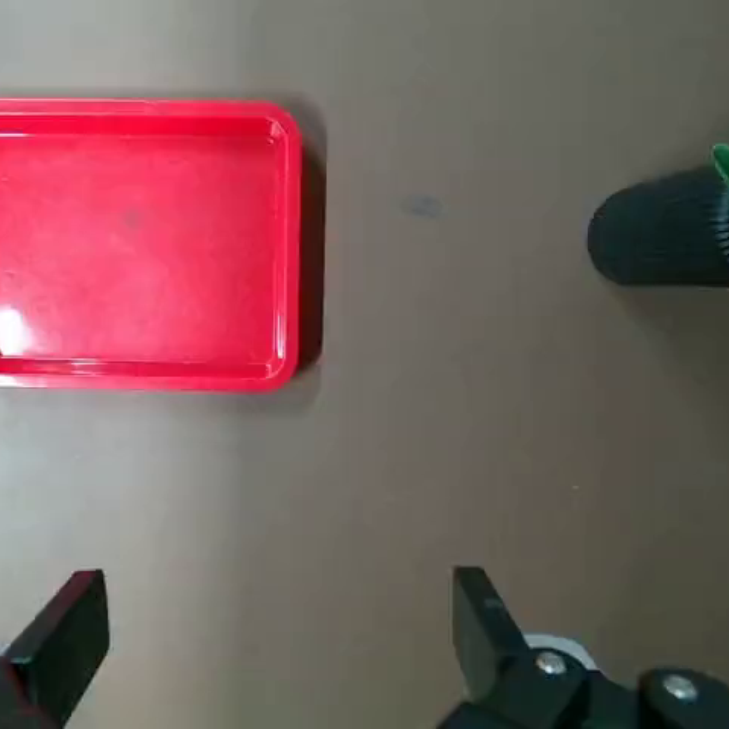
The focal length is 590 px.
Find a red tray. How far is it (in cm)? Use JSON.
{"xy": [120, 234], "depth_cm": 56.9}
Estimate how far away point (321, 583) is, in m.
0.622
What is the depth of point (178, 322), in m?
0.581
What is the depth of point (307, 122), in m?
0.552
